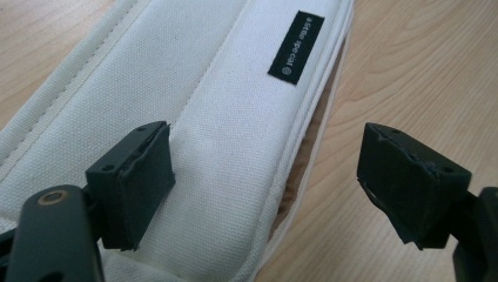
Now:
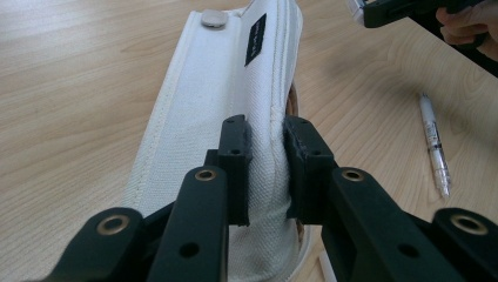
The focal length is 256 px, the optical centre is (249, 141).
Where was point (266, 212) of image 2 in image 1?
moved
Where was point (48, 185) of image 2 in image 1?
out of view
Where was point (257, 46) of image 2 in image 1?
moved
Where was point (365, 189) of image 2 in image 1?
on the gripper
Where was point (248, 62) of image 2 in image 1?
moved
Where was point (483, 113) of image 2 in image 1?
out of view
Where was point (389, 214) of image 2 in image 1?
on the gripper
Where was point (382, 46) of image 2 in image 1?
out of view
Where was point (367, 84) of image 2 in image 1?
out of view
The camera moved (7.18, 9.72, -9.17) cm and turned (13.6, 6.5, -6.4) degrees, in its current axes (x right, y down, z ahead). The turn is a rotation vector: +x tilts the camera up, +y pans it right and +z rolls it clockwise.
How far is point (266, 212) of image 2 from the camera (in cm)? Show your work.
Match in image 1: it moved, so can't triangulate
Estimated depth ~ 9.5 cm
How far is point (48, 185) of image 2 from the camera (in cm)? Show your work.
Match in image 1: out of view, so can't triangulate
Estimated depth ~ 15.3 cm
